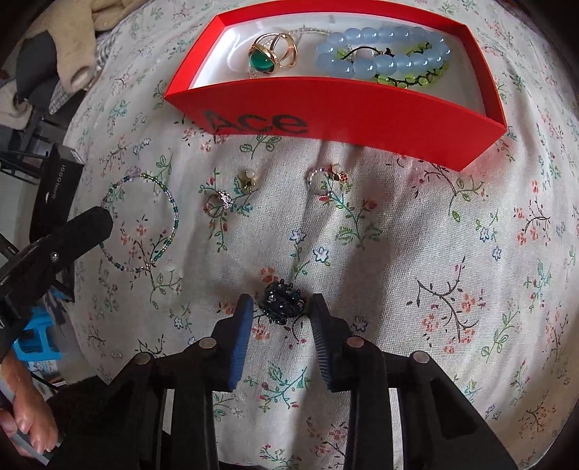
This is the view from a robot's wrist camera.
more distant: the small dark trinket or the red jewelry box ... The small dark trinket
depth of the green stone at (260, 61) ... 9cm
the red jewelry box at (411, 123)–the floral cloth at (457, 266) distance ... 8cm
